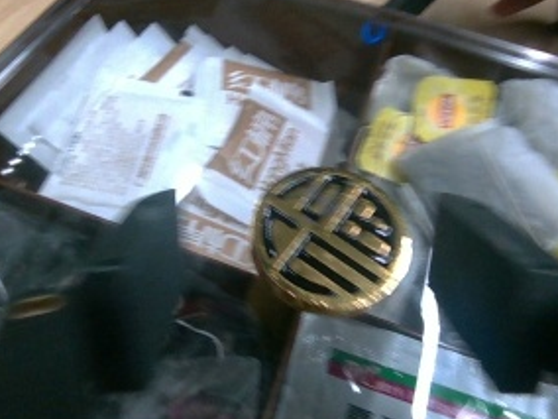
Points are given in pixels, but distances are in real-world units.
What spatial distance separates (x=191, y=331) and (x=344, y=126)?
0.402ft

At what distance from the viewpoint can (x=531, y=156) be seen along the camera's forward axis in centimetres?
14.6

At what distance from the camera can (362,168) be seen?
175 millimetres

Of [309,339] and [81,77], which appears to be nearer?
[309,339]

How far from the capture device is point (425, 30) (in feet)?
0.56

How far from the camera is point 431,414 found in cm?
10.7

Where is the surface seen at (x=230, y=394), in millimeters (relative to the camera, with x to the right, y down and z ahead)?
(-12, 47, 108)

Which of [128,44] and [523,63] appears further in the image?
[128,44]

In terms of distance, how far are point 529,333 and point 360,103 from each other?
0.507 ft

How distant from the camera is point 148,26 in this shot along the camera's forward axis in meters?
0.20

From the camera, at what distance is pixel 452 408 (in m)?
0.11

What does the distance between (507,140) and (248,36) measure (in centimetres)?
12.6

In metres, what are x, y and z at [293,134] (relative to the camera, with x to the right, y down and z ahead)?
(0.006, -0.031, 0.179)

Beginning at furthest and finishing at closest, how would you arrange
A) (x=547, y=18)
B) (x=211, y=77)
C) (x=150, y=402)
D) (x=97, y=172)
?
(x=547, y=18), (x=211, y=77), (x=97, y=172), (x=150, y=402)

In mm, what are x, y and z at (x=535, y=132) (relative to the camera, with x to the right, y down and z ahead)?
(94, -28, 159)

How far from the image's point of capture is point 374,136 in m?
0.17

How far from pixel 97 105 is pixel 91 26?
0.124 ft

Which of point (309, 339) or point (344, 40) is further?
point (344, 40)

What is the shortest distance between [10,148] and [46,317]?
113mm

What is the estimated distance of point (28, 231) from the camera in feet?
0.42

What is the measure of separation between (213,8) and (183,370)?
0.16 meters

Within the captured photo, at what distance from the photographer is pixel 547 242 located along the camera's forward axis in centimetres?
14.1

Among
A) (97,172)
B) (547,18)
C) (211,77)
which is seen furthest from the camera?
(547,18)
